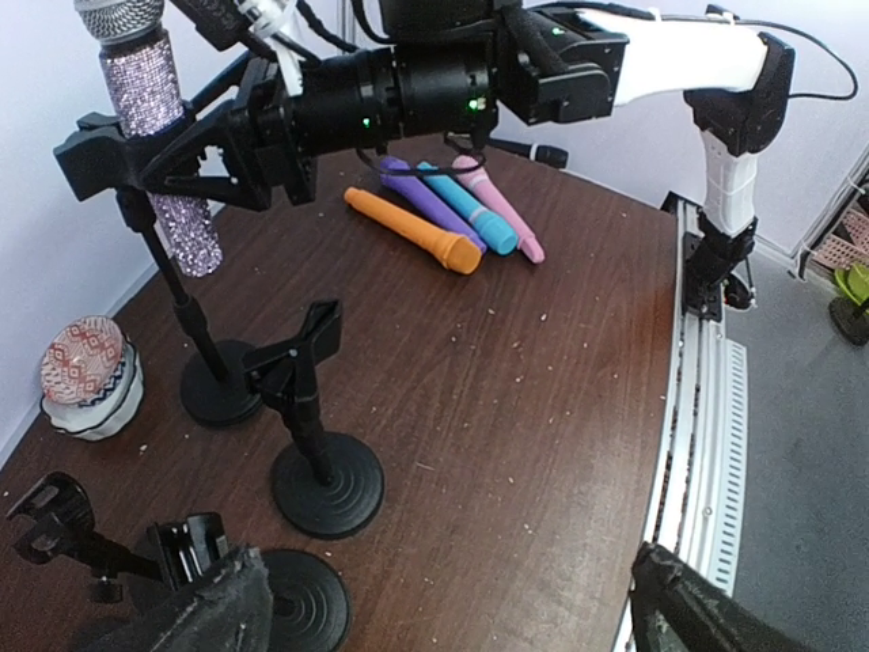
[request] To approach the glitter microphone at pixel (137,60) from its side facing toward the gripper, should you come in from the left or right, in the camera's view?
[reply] right
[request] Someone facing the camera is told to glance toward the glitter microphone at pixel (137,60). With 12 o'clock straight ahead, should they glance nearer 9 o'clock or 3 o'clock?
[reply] 3 o'clock
